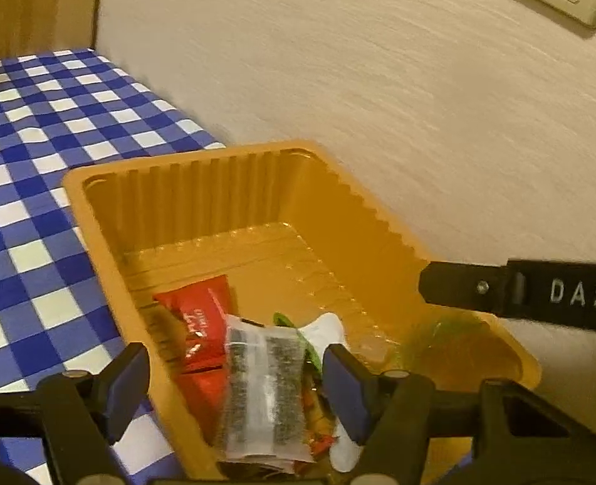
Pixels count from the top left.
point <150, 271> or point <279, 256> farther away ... Point <279, 256>
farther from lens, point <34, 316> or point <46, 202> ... Point <46, 202>
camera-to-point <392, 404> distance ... 88 millimetres
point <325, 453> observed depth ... 231 millimetres
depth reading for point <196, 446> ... 177 millimetres
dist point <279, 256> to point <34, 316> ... 193 millimetres
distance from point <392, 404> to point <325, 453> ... 164 millimetres
